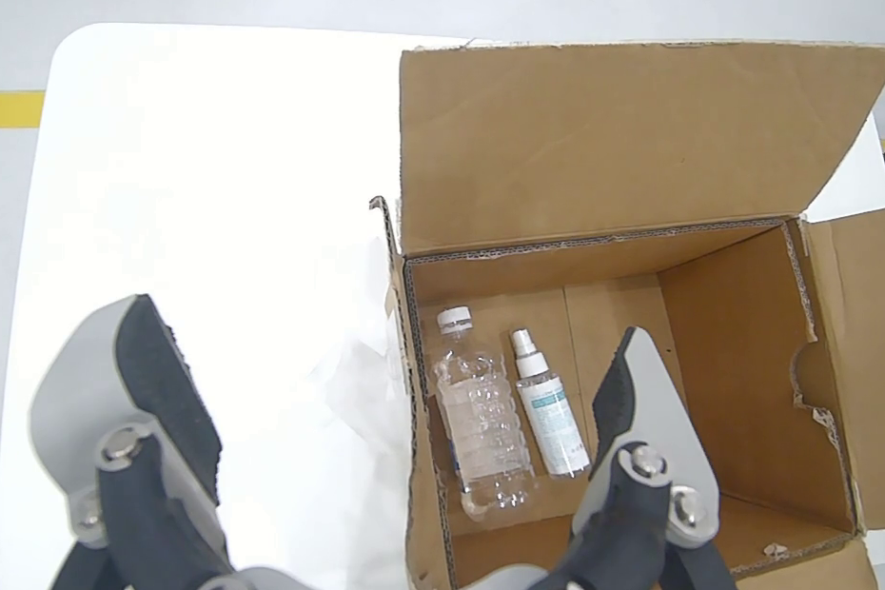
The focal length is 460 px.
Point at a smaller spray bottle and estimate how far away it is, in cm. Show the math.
Position in the image: (541, 393)
Endpoints: (518, 329), (573, 476)
Size in the image = √((573 - 518)² + (476 - 329)²) = 157 px
Real size ≈ 14.0 cm
Depth = focal length × real size / size in the image = 460 × 14.0 / 157 = 41.0 cm
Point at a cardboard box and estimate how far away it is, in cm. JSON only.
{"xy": [580, 194], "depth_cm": 28.2}
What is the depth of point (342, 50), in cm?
49.0
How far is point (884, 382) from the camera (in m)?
0.296
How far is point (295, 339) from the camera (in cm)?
43.9
